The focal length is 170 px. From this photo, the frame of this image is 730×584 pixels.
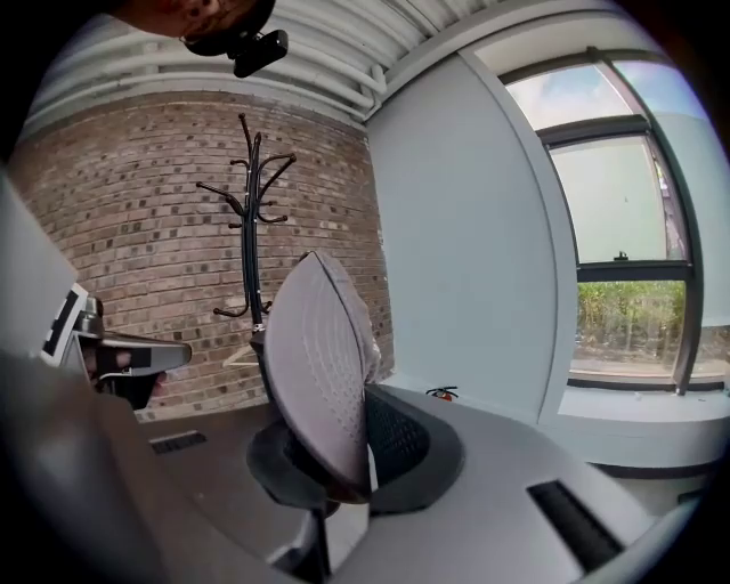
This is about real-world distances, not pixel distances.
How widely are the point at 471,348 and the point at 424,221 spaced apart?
2.827ft

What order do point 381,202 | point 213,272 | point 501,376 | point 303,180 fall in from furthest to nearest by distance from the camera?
point 381,202, point 303,180, point 501,376, point 213,272

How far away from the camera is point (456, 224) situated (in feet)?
2.947

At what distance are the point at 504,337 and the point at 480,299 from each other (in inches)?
9.73

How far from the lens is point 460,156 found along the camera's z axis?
78.3 cm

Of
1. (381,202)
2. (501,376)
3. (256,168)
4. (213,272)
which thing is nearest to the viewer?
(256,168)

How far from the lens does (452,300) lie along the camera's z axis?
99.1 centimetres

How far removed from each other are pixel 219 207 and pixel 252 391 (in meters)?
0.963

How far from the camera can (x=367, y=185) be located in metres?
1.277

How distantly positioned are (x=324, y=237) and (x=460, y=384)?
130.0 cm

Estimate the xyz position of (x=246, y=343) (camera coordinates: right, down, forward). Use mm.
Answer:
(-556, 229, 758)

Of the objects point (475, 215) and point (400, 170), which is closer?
point (475, 215)

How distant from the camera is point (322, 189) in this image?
3.370 ft

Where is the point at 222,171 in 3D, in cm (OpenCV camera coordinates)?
(-72.8, -67.6, 65.6)

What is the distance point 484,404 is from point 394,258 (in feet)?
3.884

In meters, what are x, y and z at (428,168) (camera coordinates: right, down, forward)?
(0.467, -0.873, 0.958)

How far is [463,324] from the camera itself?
3.106 feet

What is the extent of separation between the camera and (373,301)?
1265 mm

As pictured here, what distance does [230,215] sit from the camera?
0.708 meters

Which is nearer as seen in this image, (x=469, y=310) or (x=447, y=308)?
(x=469, y=310)

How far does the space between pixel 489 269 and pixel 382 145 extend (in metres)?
1.326

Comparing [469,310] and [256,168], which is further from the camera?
[469,310]

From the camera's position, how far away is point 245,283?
0.525 metres
